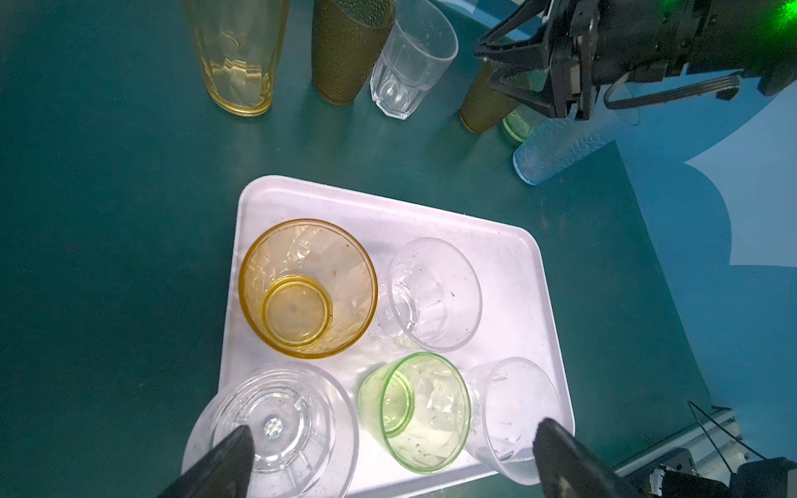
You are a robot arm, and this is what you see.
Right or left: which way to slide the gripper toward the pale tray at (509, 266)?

From what I can see, right.

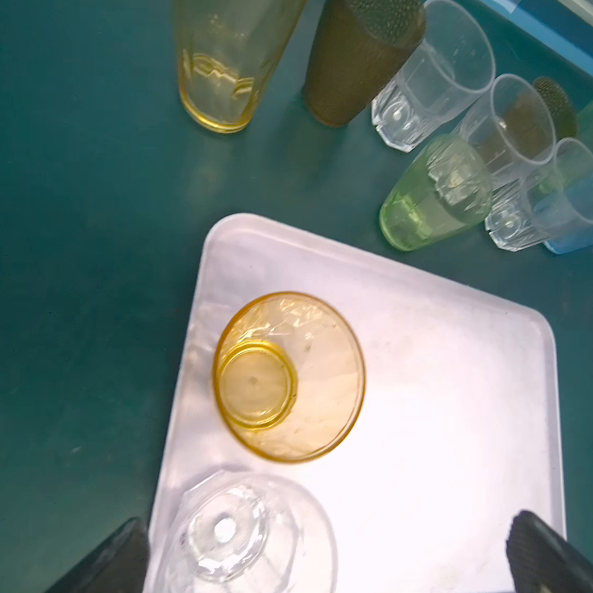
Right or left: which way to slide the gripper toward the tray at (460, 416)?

From what I can see, right.

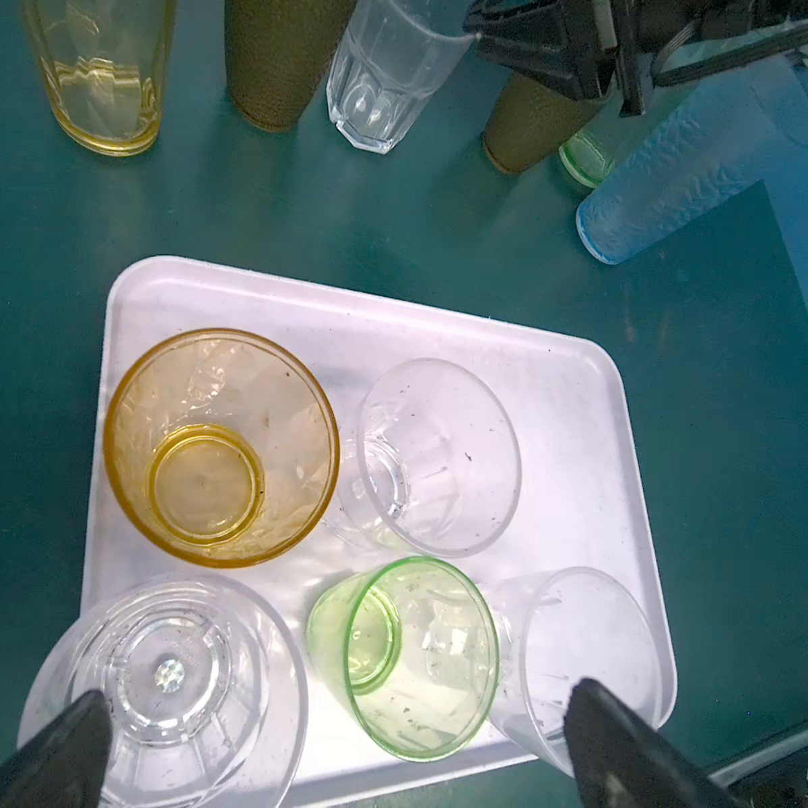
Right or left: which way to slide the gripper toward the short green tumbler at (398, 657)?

From what I can see, right.

